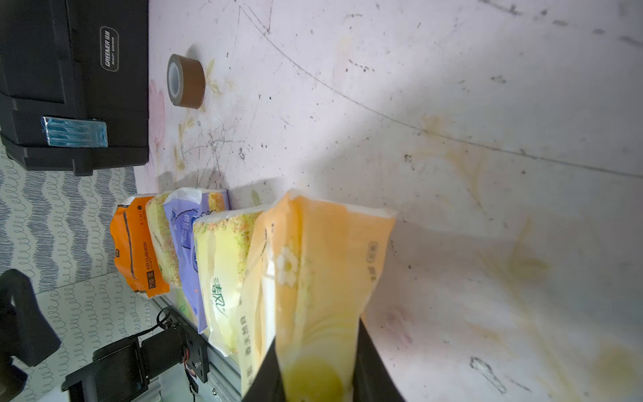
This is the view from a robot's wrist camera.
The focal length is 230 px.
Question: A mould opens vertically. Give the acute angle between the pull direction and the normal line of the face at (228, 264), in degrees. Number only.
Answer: 11

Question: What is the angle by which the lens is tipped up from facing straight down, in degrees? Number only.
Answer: 41

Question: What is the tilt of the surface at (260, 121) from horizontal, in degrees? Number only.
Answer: 0

